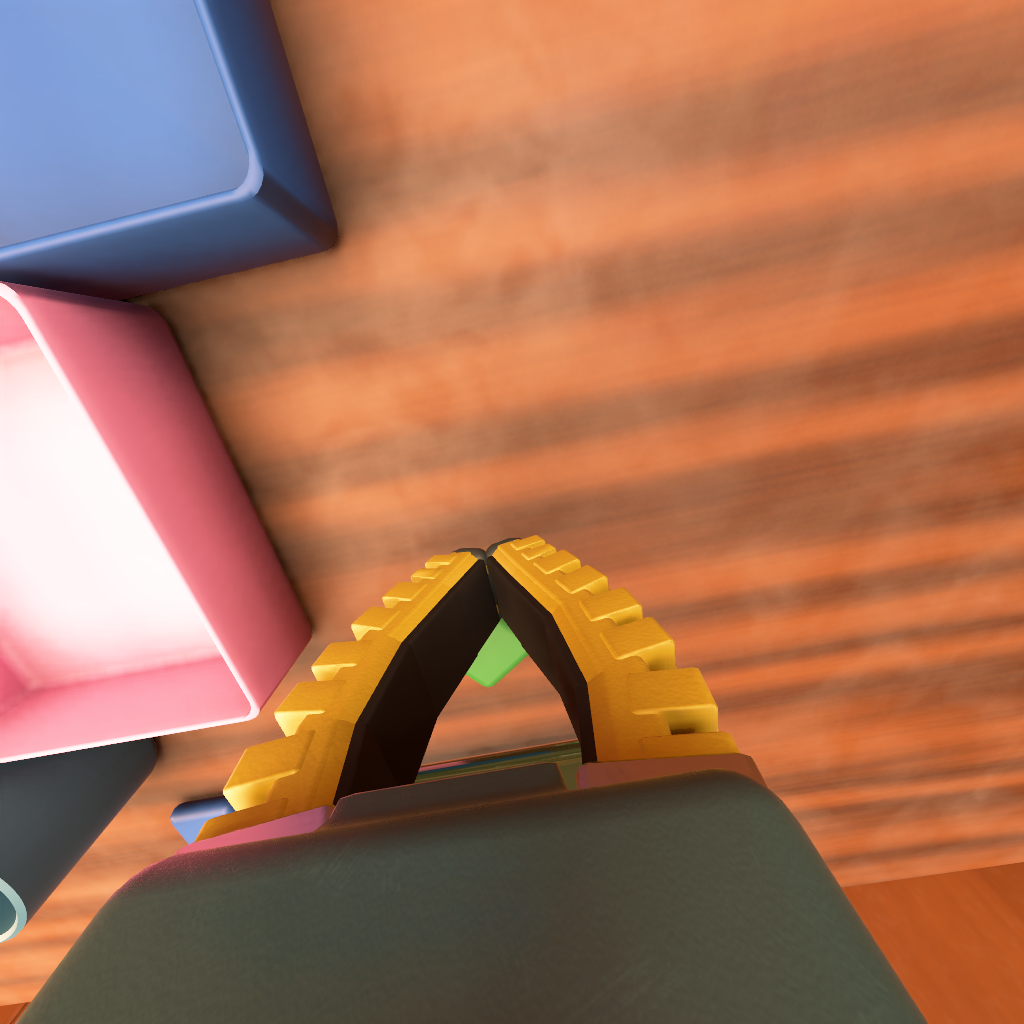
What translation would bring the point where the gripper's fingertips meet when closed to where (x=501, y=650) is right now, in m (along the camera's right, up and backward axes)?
(0.001, -0.045, -0.055)

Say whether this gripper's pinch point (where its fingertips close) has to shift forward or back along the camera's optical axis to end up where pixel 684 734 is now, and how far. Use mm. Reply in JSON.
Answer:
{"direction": "back", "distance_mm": 81}

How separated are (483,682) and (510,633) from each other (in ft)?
0.111

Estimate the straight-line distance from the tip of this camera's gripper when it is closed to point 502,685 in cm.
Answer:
10.7

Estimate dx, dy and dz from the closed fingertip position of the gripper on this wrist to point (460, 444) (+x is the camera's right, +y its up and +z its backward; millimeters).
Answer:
(-16, 55, -30)

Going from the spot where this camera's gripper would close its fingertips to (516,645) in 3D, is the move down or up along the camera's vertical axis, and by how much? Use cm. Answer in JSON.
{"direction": "down", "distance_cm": 4.2}

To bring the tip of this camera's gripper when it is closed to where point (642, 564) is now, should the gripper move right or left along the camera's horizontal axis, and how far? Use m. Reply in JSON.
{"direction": "right", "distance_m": 0.071}

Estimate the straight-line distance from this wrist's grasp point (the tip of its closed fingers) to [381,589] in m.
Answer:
0.082

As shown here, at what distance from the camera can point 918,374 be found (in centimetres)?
16.1

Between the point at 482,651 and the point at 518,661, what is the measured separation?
0.77 inches

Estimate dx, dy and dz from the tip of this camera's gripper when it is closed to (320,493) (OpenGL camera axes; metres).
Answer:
(-0.080, 0.033, -0.037)

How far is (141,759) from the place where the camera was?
21.4cm

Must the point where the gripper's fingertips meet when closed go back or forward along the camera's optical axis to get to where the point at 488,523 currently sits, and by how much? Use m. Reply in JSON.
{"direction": "forward", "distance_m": 0.044}

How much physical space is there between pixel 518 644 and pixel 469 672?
0.100ft

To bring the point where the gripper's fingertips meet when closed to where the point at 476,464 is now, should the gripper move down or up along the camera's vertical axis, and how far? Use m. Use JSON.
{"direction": "up", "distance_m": 0.046}

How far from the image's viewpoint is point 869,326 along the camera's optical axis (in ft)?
0.507

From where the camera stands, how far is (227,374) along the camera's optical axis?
156mm

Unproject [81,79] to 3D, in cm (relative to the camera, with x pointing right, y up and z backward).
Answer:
(-13.6, 13.7, -12.2)

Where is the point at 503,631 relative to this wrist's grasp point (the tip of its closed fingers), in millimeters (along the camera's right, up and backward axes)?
(2, -34, -51)

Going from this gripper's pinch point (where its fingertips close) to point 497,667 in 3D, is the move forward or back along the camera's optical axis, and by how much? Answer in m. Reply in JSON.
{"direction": "forward", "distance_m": 0.059}
